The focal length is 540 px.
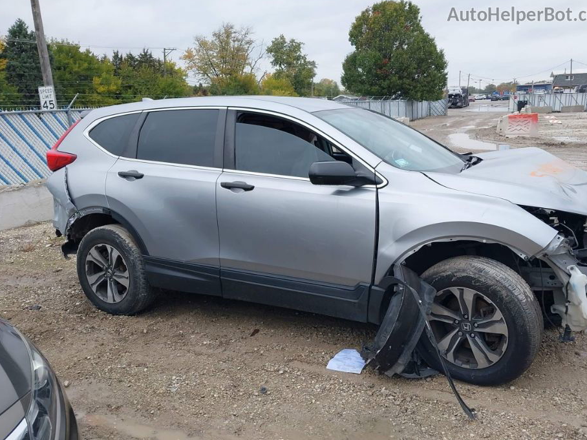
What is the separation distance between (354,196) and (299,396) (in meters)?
1.35

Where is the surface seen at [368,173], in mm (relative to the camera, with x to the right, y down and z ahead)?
(499, -310, 3588)

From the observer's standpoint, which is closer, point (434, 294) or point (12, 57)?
point (434, 294)

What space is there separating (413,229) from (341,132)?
0.91m

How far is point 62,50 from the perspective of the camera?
38928 millimetres

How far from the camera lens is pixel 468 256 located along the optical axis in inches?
135

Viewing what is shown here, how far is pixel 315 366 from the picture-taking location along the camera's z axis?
379cm

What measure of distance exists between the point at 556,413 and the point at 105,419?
8.90ft

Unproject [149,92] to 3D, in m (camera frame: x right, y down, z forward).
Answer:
(-9.14, -8.09, 34.58)

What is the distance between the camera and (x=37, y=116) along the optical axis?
1140 centimetres

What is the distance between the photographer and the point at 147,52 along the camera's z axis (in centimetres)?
5433

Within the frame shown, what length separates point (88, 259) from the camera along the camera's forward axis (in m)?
4.75

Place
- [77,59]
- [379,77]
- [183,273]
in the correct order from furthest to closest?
[379,77]
[77,59]
[183,273]

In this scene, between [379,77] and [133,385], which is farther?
[379,77]

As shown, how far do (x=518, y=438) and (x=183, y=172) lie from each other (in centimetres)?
295

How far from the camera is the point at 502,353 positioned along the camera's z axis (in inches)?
128

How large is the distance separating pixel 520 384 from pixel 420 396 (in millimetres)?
664

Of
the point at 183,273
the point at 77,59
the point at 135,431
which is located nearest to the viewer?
the point at 135,431

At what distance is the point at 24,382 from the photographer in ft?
7.19

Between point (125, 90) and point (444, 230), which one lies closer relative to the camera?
point (444, 230)

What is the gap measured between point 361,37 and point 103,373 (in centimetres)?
5075

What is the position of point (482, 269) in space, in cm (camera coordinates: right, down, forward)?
(116, 30, 326)

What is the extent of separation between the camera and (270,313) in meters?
4.70
